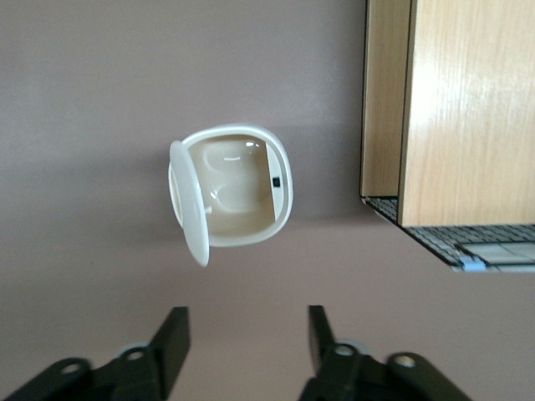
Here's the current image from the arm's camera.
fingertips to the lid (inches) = 6.6
